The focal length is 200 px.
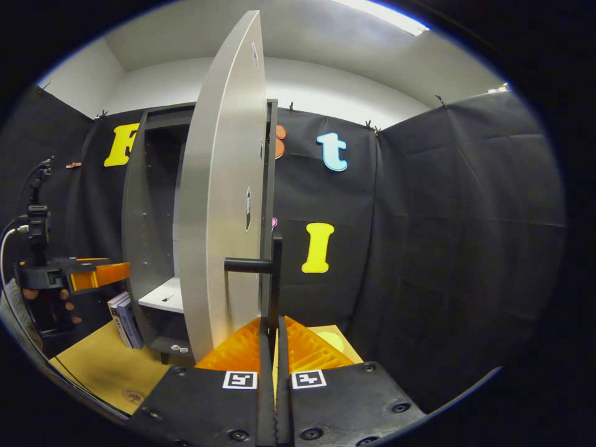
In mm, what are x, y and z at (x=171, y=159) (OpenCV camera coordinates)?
(-452, -271, 580)

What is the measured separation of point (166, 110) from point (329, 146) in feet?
3.037

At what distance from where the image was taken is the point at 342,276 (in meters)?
1.142

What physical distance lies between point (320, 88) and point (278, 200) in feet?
3.492

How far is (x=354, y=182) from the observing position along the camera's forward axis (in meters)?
1.148

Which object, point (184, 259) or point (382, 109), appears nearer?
point (184, 259)

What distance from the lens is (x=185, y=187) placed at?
9.5 centimetres

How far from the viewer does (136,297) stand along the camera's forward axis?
38.5 cm

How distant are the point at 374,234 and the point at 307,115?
0.933 metres

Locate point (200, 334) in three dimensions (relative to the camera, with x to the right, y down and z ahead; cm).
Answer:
(-6.0, 8.3, 9.8)

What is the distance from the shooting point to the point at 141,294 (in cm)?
41.1

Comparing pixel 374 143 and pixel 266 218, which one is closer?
pixel 266 218

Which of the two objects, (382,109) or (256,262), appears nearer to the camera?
(256,262)

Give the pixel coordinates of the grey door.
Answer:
(220, 205)

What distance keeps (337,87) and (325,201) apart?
1107mm

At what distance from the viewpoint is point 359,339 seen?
1062 mm

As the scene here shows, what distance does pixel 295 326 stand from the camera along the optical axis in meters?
0.117

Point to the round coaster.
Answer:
(136, 394)

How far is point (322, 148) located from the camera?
3.590 ft
